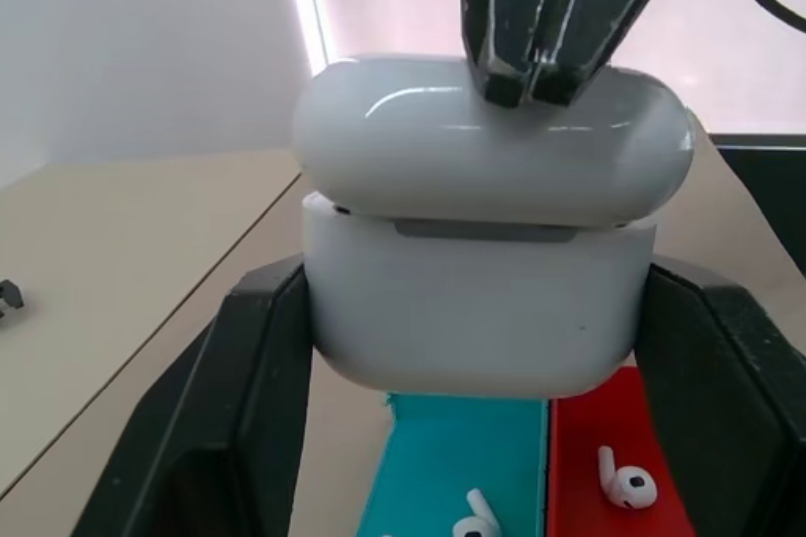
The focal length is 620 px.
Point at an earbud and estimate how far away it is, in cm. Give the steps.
Pixel: (475, 533)
Edges: (454, 526), (498, 526)
Apparent size = 498 − 454 = 44 px
True size ≈ 1.5 cm
Distance from the camera = focal length × true size ÷ apparent size = 620 × 1.5 ÷ 44 = 21.1 cm
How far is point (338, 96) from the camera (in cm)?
7.2
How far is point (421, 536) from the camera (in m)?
0.221
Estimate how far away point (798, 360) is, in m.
0.066
